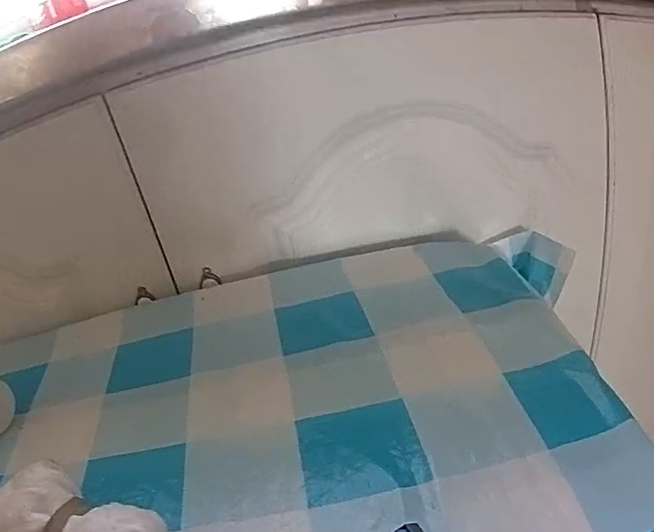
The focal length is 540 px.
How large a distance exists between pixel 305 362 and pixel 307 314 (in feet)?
0.164

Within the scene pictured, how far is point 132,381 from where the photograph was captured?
1.003ft

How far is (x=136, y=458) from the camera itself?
0.244 m

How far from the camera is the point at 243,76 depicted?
35.3 cm

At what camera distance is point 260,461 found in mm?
235

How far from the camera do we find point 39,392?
30.9 centimetres

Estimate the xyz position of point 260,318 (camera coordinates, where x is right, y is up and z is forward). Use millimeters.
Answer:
(-44, -34, 349)

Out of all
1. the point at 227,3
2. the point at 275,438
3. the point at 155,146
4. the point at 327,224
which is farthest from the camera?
the point at 327,224

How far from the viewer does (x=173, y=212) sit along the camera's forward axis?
383mm

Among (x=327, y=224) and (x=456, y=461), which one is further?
(x=327, y=224)

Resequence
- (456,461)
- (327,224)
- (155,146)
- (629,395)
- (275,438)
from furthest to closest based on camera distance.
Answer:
(629,395) → (327,224) → (155,146) → (275,438) → (456,461)

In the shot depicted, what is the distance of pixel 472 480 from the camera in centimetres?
20.9

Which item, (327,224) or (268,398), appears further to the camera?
(327,224)

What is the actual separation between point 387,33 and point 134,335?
284mm

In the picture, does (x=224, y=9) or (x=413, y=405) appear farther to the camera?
(x=224, y=9)

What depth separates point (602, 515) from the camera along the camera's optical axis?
0.594 ft

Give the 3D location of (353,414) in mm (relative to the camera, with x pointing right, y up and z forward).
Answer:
(14, -71, 257)

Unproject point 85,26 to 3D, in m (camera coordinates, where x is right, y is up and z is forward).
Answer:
(-0.137, 0.159, 0.291)

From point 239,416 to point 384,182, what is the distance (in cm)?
22.2

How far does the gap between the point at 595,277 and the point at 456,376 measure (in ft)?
1.013

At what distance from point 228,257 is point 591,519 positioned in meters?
0.310

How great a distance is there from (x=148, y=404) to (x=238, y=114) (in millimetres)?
206

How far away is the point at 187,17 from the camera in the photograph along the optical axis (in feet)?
1.005
